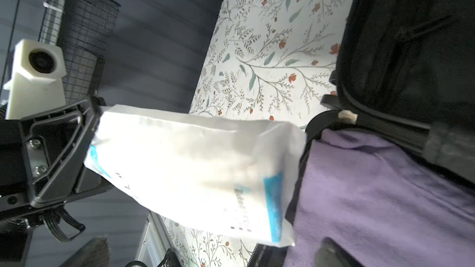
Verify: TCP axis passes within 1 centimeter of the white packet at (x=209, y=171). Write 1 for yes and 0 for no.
0

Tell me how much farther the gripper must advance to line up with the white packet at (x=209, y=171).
1.8 centimeters

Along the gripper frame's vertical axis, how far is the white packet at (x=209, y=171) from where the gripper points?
up by 2.6 centimeters

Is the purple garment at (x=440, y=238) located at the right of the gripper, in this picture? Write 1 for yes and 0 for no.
1

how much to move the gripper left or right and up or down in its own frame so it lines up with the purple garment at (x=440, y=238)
right by 14.5 centimeters, down by 3.1 centimeters

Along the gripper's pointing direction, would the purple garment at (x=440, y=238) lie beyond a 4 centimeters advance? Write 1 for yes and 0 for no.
0

